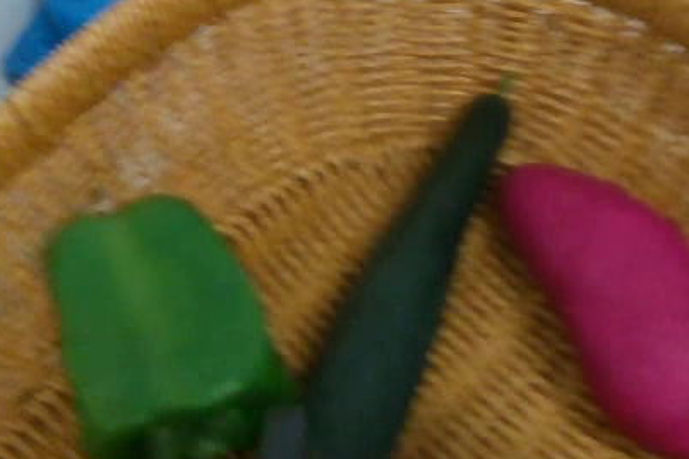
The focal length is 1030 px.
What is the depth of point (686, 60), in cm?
32.5
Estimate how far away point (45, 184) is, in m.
0.34
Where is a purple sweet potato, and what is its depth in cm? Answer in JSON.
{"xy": [621, 305], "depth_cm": 30.2}
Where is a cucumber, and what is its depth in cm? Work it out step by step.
Pixel: (389, 331)
Endpoints: (352, 285), (441, 319)
Size in pixels = sqrt((441 - 352)^2 + (319 - 285)^2) = 95 px
Real size: about 3.0 cm
Distance = focal length * real size / size in pixels = 1030 * 3.0 / 95 = 32.5 cm
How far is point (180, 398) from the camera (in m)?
0.28
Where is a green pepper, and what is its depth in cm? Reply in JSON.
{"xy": [156, 331], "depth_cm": 29.0}
